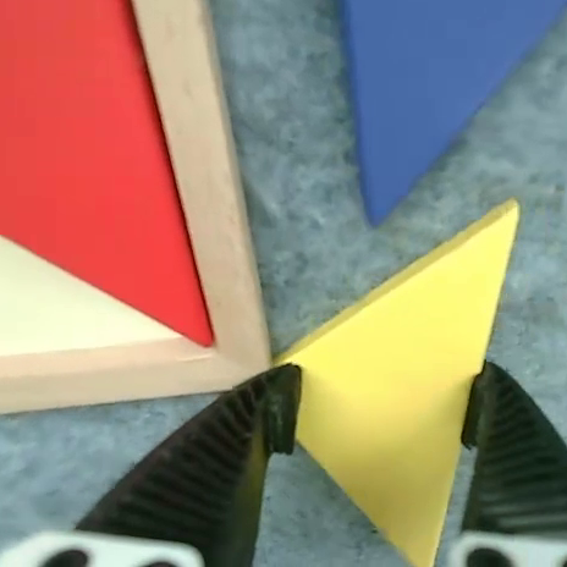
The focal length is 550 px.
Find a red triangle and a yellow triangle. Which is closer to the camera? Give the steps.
Red triangle: at (54, 158), depth ≈ 7.2 cm
Yellow triangle: at (391, 365), depth ≈ 10.3 cm
Compare the depths: 7.2 < 10.3
Closer to the camera: red triangle
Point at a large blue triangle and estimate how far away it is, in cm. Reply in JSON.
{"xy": [431, 44], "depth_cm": 6.8}
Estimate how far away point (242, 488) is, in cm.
8.6
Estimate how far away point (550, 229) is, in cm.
9.6
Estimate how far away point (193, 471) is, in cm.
8.7
